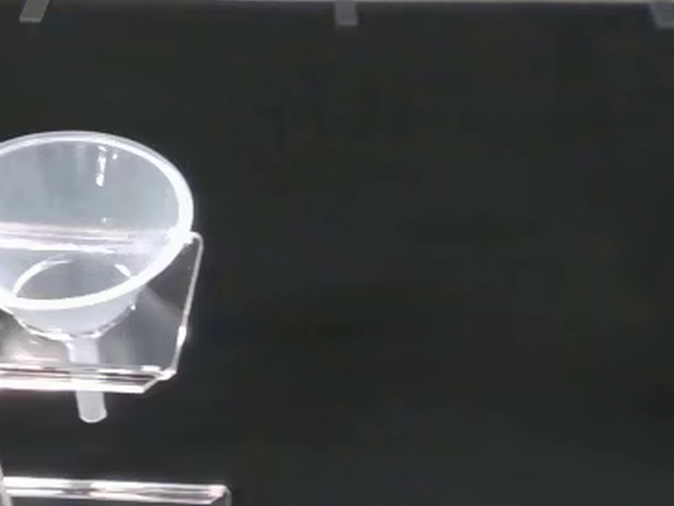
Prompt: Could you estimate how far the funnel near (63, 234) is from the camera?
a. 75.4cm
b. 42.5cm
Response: b

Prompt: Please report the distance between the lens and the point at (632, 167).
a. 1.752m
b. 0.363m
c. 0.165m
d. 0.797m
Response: d

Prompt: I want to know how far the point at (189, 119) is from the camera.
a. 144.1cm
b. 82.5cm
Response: b

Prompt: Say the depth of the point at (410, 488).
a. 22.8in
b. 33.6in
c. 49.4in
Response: a

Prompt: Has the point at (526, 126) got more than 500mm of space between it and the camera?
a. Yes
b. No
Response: a

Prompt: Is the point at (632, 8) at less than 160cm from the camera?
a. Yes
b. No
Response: a

